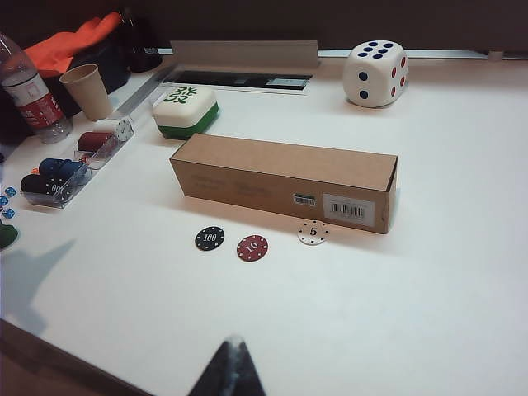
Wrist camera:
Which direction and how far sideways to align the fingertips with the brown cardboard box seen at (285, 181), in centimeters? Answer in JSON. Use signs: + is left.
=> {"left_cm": -2.1}
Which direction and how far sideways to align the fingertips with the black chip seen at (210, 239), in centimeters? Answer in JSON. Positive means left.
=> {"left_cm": 7.2}
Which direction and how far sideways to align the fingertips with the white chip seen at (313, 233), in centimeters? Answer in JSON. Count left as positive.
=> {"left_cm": -5.6}
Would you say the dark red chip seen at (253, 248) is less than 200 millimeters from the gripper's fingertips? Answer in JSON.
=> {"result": false}
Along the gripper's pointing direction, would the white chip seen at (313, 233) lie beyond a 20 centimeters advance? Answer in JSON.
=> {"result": true}
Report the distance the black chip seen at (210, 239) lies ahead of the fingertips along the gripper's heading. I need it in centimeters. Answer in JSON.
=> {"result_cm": 31.7}
